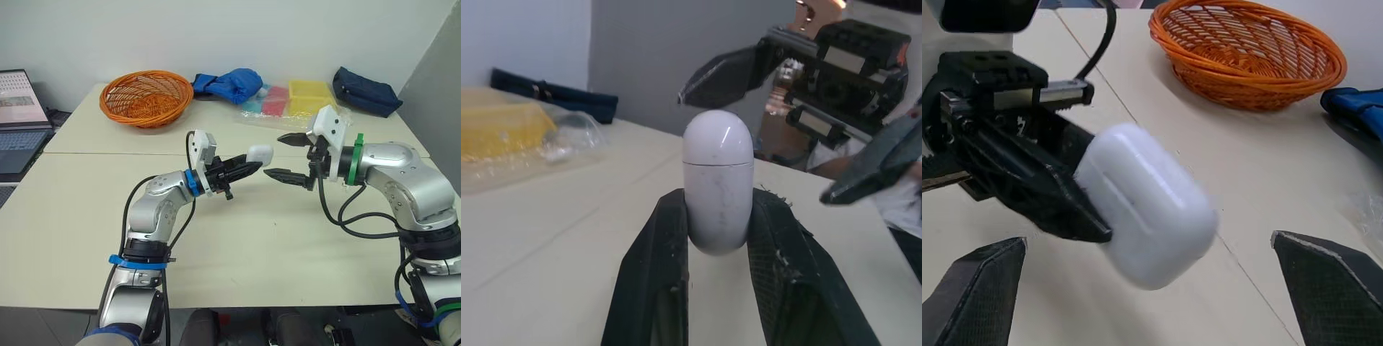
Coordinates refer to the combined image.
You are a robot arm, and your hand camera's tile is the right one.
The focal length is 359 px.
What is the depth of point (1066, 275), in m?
0.275
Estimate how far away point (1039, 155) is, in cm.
13.6
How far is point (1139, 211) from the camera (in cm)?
11.8
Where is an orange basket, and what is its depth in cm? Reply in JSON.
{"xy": [1250, 48], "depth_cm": 60.3}
